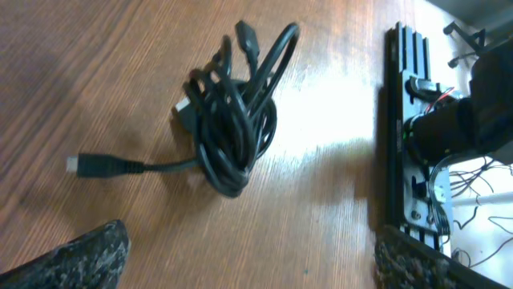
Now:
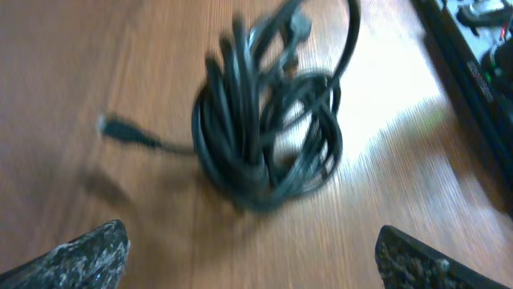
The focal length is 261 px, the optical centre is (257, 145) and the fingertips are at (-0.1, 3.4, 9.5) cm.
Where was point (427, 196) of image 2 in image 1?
[329, 202]
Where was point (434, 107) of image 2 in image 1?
[363, 143]
